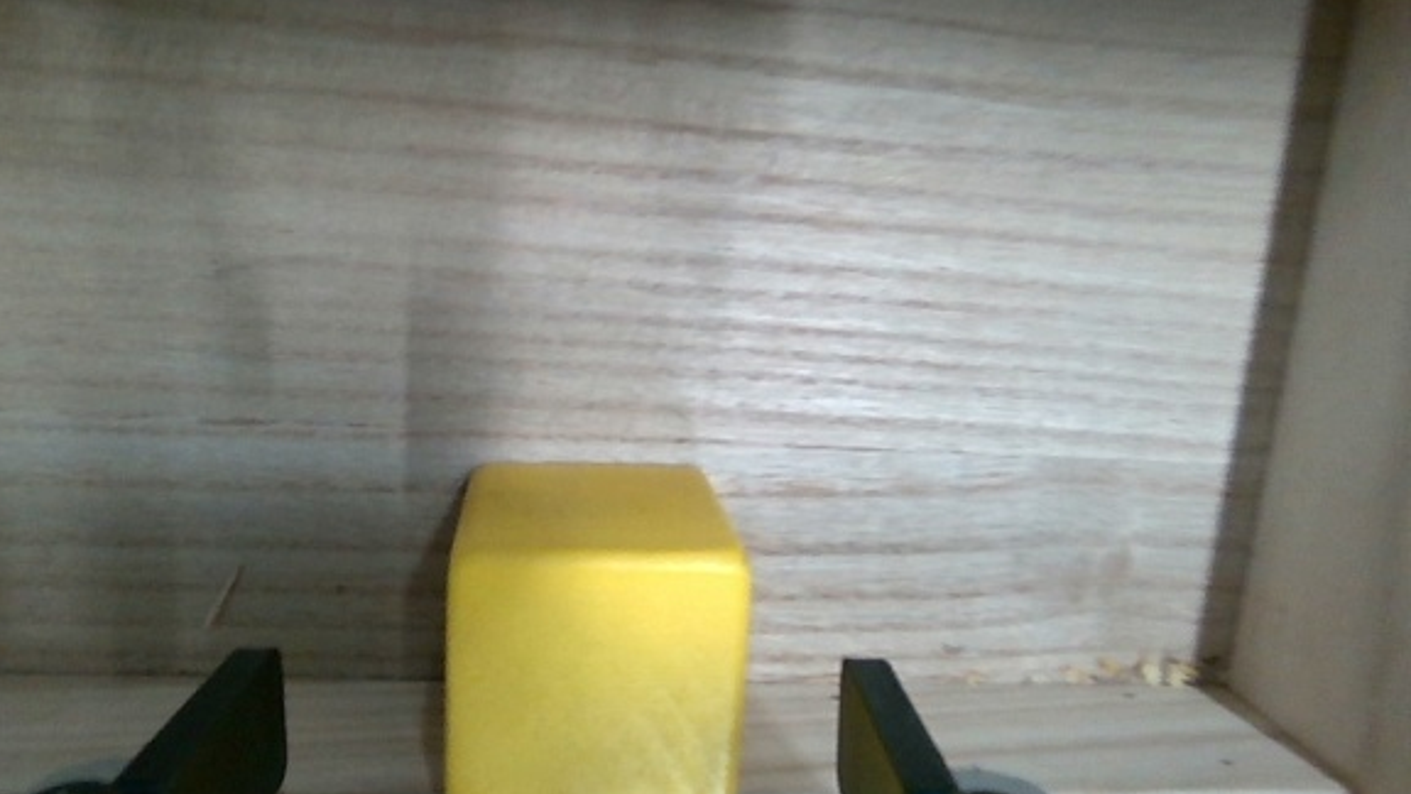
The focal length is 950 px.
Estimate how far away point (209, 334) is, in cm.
18.4
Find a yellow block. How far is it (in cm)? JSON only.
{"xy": [596, 582], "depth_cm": 15.0}
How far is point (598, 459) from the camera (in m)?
0.20
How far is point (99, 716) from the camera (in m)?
0.18
